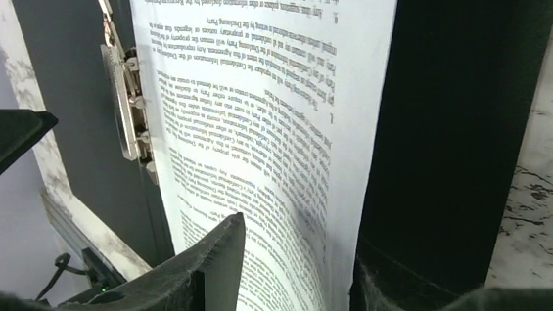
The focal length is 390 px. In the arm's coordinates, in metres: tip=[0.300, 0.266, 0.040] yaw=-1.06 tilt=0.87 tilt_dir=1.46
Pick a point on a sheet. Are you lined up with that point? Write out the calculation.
Sheet: at (263, 33)
Spot straight below the gripper: (302, 218)
Offset right in the image ≈ -0.030 m
Offset up in the image ≈ 0.069 m
Image right, in the arm's axes = (cos(yaw), sin(yaw)) = (cos(-1.06), sin(-1.06)) = (0.489, -0.872)
Image up, in the arm's axes = (-sin(yaw), cos(yaw)) = (0.872, 0.489)
Move = offset right · image right + offset up · image up = -0.030 · (0.489, -0.872) + 0.069 · (0.872, 0.489) = (0.045, 0.060) m
New position = tip + move = (0.300, 0.266) + (0.045, 0.060) = (0.345, 0.326) m
Distance to move = √(0.045² + 0.060²) = 0.075 m
Lined up (within 0.02 m)? 0.075 ≥ 0.02, so no
